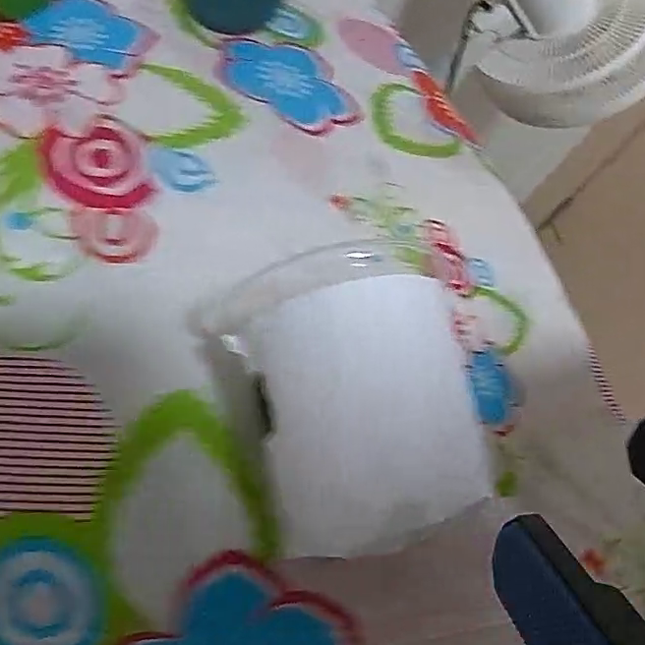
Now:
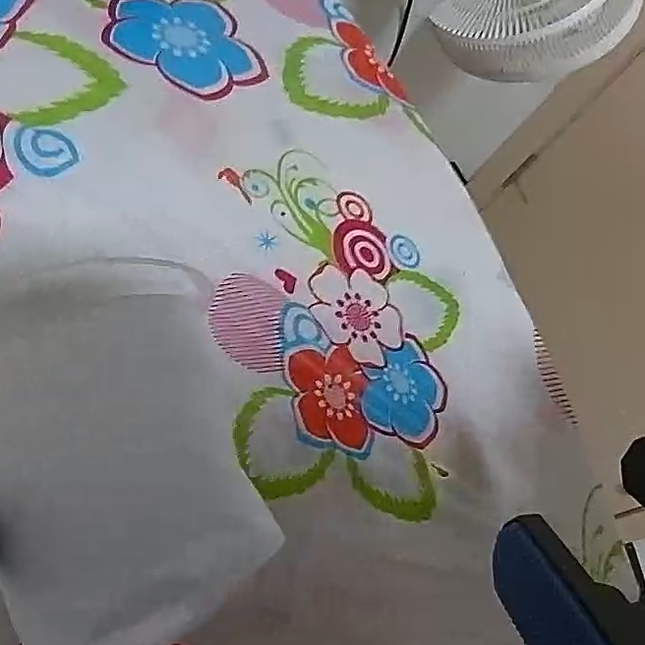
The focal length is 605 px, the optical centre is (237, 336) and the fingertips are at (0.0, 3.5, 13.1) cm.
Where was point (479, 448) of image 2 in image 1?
[547, 438]
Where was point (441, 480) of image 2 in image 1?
[519, 463]
